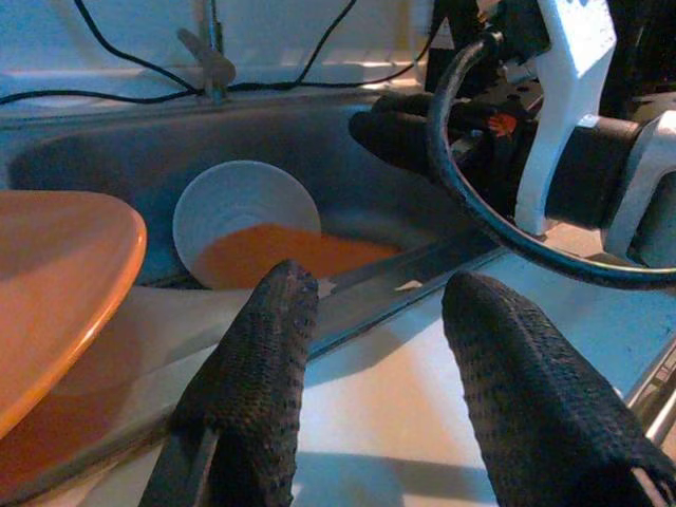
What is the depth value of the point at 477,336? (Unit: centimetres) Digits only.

8.0

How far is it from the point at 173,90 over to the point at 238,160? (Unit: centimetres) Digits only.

11.5

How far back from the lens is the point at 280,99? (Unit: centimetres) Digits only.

59.4

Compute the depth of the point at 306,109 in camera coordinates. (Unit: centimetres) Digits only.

58.5

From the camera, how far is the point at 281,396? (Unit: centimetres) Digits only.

6.5

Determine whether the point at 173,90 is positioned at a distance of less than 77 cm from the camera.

yes

